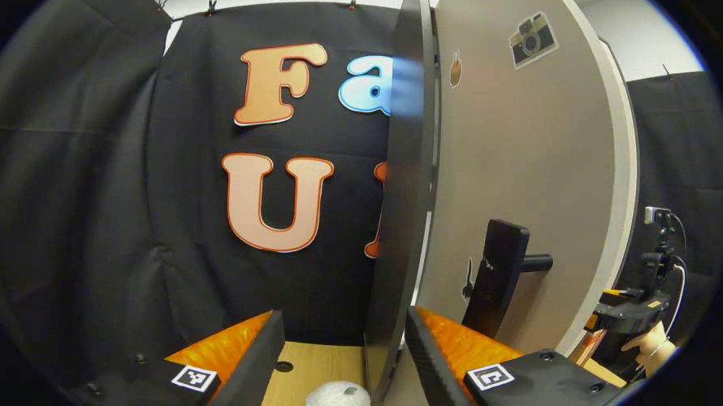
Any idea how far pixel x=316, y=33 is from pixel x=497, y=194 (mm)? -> approx. 867mm
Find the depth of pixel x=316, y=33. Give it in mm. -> approx. 703mm
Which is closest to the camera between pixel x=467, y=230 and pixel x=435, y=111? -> pixel x=467, y=230
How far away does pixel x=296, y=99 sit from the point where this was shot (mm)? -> approx. 698mm
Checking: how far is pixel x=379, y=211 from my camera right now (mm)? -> approx. 747mm
